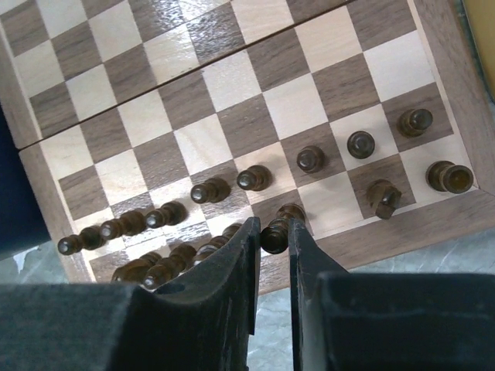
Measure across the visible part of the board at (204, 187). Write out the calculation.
Real size ≈ 28.5 cm
Edge pixels: (54, 238), (483, 93)
Size in pixels = √((483 - 54)² + (238 - 93)²) = 453 px
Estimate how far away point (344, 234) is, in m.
0.197
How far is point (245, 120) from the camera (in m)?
0.201
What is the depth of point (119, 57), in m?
0.212
